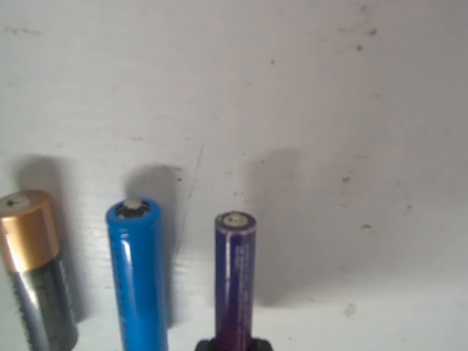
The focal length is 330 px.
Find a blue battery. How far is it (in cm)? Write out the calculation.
Position in the image: (140, 284)
Opposite edges: (115, 288), (166, 282)
Apparent span = sqrt((166 - 115)^2 + (288 - 282)^2) = 51 px
Real span: about 1.3 cm
Distance = focal length * real span / apparent span = 330 * 1.3 / 51 = 8.4 cm
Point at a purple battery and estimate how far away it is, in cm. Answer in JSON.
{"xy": [234, 279], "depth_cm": 8.2}
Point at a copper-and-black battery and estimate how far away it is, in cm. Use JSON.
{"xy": [34, 274], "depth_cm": 8.8}
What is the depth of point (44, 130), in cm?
8.5
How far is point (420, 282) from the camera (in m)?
0.102
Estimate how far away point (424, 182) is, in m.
0.090
